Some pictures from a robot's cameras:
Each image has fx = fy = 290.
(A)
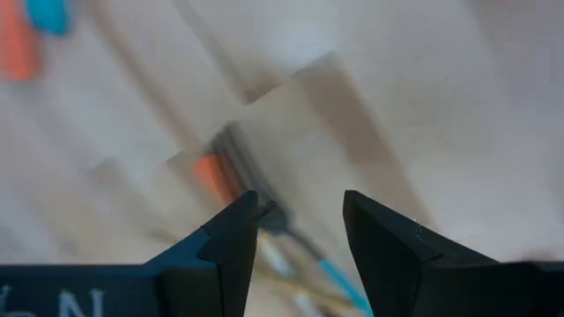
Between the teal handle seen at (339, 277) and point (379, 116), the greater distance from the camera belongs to the teal handle seen at (339, 277).
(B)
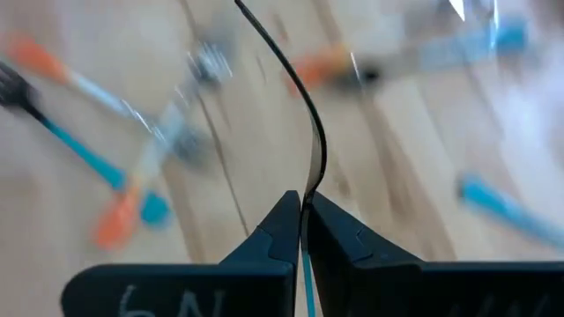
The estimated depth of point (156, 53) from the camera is 235 mm.
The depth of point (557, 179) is 237 mm.
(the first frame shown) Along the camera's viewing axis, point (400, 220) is 80 mm out.
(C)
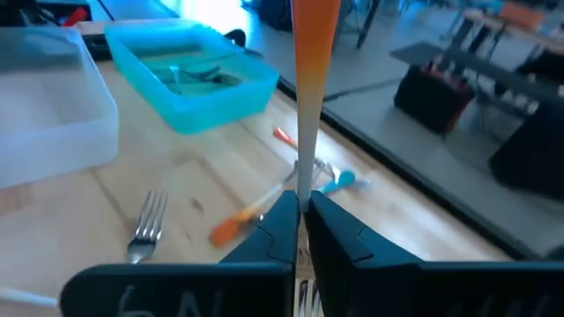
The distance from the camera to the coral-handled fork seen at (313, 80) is 78 mm.
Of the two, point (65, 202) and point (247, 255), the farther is point (65, 202).
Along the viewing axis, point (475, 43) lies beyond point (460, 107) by 597 mm.
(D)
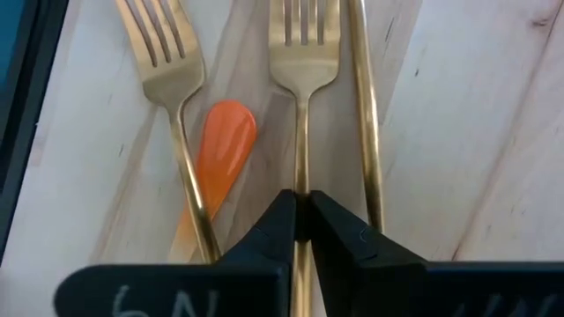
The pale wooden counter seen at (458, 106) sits 103 mm from the camera.
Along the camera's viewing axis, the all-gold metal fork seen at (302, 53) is 106 mm out.
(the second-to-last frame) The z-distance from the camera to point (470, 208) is 397 mm.
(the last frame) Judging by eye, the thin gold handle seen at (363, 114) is 105 mm from the camera.
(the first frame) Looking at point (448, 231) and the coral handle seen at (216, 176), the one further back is the coral handle seen at (216, 176).
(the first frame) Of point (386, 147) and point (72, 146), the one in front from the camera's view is point (386, 147).
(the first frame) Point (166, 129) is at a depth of 151 mm.
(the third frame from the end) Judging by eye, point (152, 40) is 237 mm from the camera.
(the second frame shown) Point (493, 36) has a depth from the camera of 256 mm.
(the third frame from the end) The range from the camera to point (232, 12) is 246 mm.
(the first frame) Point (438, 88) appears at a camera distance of 111 mm.
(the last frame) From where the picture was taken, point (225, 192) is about 111 mm away.
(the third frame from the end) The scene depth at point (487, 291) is 35 mm.
